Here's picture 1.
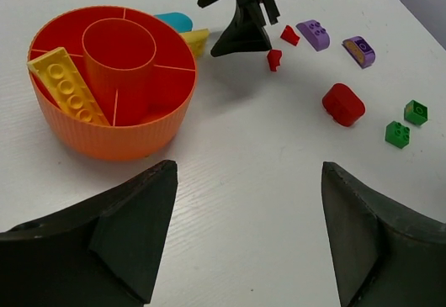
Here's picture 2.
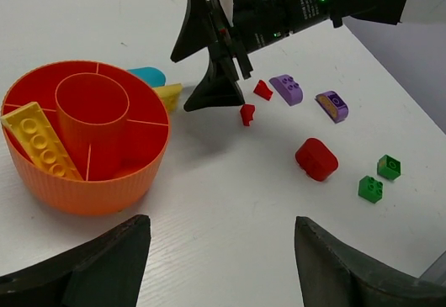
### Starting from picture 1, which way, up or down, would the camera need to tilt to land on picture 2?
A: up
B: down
A

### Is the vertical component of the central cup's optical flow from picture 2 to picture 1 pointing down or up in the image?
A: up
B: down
A

